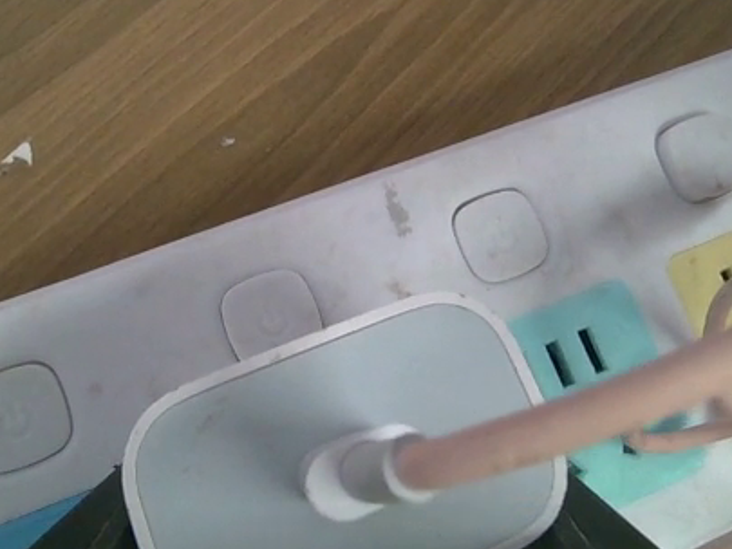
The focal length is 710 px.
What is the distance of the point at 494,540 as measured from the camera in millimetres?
72

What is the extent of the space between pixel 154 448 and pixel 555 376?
0.235ft

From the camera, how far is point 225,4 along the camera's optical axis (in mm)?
160

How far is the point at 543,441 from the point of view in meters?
0.063

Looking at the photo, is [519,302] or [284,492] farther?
[519,302]

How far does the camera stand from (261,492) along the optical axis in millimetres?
72

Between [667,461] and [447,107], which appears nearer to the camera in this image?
[667,461]

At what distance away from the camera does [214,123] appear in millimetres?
153

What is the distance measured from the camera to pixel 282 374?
7.5cm

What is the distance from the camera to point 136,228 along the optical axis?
0.480 feet

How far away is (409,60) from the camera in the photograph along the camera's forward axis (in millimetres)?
162

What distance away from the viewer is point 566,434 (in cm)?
6.2

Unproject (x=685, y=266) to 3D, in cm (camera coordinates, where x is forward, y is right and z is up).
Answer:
(12.7, 5.6, 0.2)

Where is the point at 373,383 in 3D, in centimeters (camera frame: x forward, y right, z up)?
(7.6, 0.1, -1.1)

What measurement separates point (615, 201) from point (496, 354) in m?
0.063

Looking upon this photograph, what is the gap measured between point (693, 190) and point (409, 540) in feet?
0.296

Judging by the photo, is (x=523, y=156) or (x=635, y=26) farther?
(x=635, y=26)

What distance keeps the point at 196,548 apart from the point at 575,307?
0.253 ft

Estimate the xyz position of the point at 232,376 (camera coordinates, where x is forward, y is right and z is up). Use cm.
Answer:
(7.4, -1.4, -1.1)

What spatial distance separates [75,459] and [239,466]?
0.153 ft

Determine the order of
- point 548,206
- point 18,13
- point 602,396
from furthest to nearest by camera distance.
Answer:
point 18,13
point 548,206
point 602,396

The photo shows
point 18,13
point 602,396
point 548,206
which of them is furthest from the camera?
point 18,13

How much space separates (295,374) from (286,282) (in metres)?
0.042
